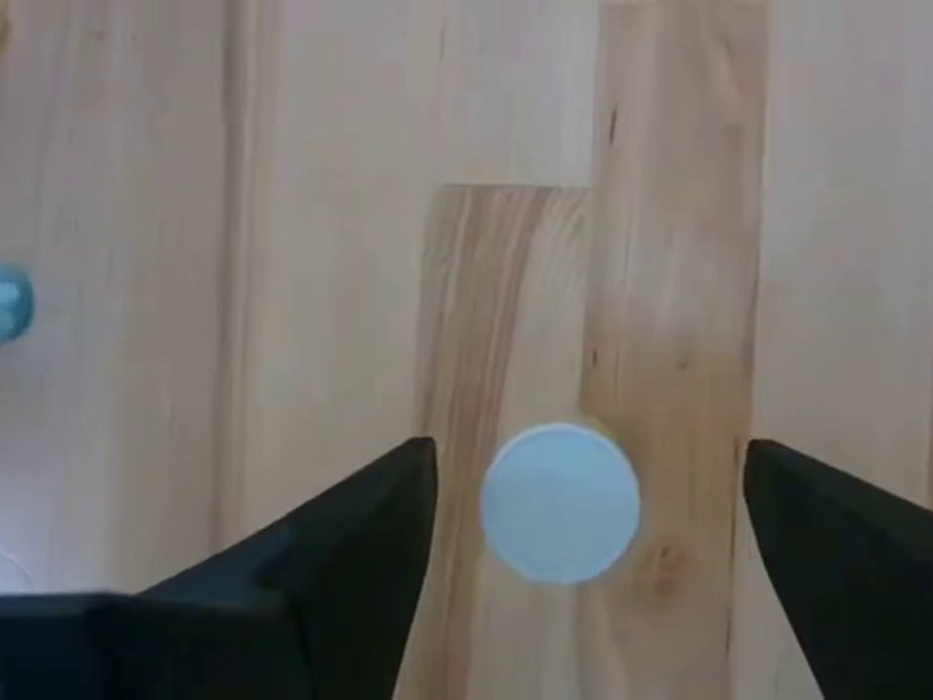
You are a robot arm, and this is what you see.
Prompt: How far is the white-capped bottle seen at [560, 500] displaced sideways from the gripper fingers in centimetres? Positive means right.
Response: -0.6

Prompt: Tell me the up/down offset of the white-capped bottle seen at [560, 500] relative to the end effector's line of sight in the wrist image. Use centimetres. Use signs: + is up.
Response: -0.2

